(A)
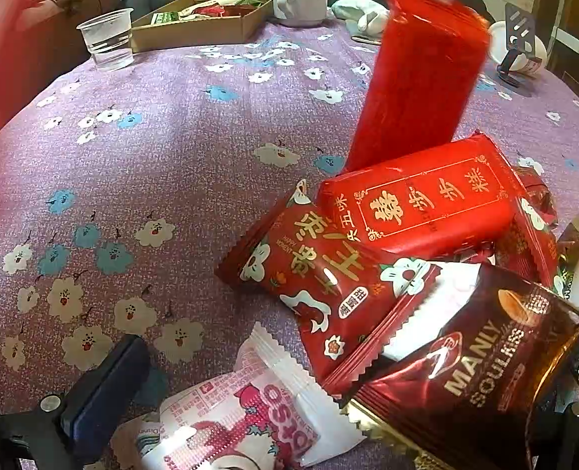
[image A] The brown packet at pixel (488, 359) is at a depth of 5.8 centimeters.
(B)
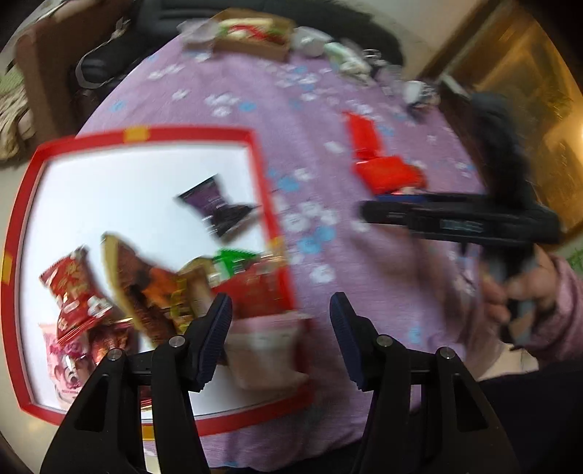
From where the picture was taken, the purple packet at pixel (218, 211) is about 18.6 centimeters away.
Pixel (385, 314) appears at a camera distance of 21.9 centimeters.
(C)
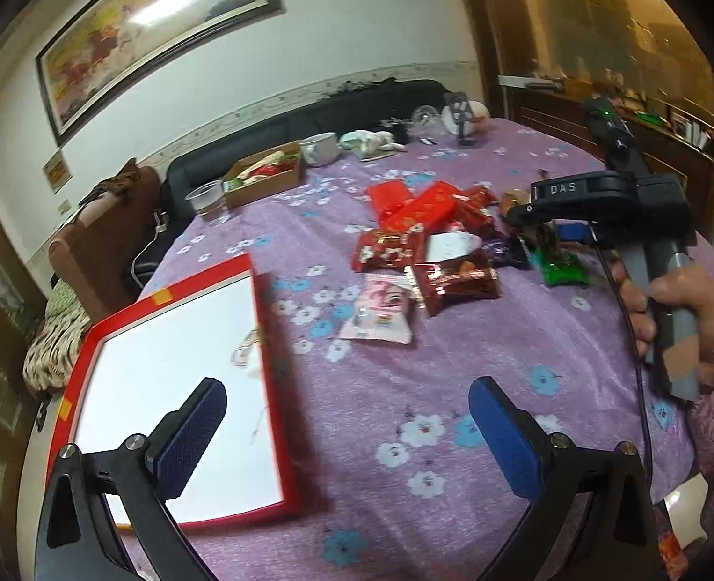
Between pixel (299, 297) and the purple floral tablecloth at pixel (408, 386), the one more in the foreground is the purple floral tablecloth at pixel (408, 386).
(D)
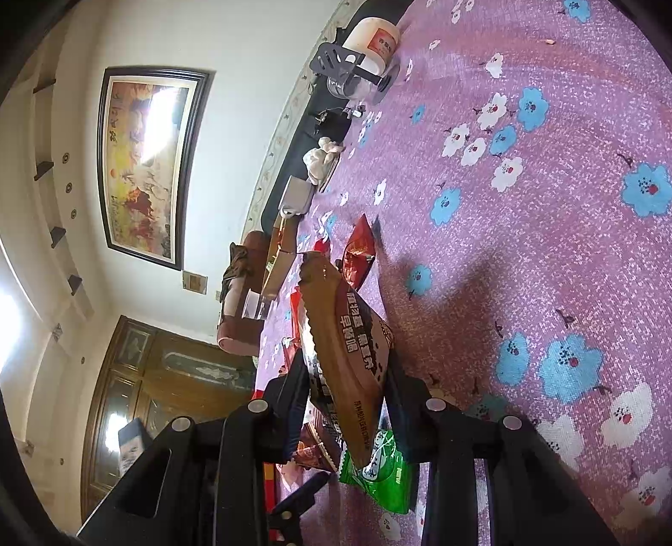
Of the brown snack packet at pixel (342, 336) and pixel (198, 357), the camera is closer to the brown snack packet at pixel (342, 336).
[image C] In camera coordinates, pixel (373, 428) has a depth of 16.5 centimeters.
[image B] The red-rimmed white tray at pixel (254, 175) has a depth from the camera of 21.7 centimeters.
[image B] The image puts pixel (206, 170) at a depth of 20.7 centimeters.
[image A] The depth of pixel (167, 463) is 6.7 centimeters.
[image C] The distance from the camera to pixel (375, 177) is 47.0 centimeters.
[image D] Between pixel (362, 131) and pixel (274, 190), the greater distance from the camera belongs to pixel (274, 190).
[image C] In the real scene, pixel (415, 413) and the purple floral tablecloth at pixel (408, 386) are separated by 2.1 centimeters, point to point.
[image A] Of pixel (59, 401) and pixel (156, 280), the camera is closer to pixel (59, 401).
